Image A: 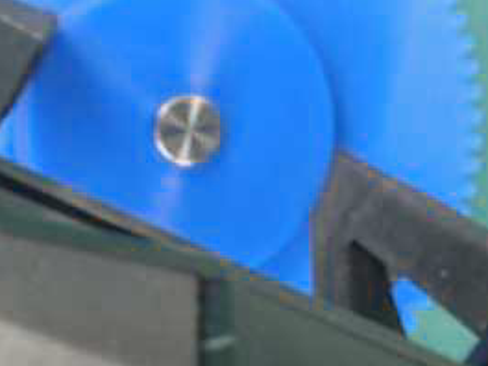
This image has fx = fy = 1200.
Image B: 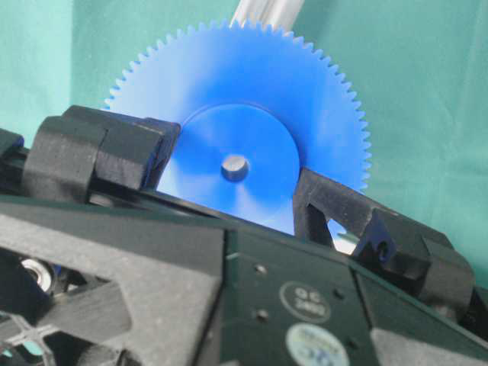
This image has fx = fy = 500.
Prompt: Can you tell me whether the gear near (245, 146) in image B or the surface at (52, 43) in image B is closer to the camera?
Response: the gear near (245, 146) in image B

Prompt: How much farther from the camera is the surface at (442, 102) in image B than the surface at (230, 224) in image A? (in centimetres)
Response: 12.7 centimetres

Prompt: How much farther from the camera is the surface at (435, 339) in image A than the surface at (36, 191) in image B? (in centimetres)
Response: 14.3 centimetres

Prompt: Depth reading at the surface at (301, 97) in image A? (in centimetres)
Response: 17.3 centimetres

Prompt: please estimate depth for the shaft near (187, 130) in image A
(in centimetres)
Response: 17.3 centimetres

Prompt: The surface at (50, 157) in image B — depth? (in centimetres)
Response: 11.5 centimetres

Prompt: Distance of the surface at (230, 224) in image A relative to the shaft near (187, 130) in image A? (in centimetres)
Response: 1.6 centimetres

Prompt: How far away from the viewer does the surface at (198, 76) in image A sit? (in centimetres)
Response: 17.1 centimetres

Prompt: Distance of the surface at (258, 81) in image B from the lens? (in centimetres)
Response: 17.3 centimetres

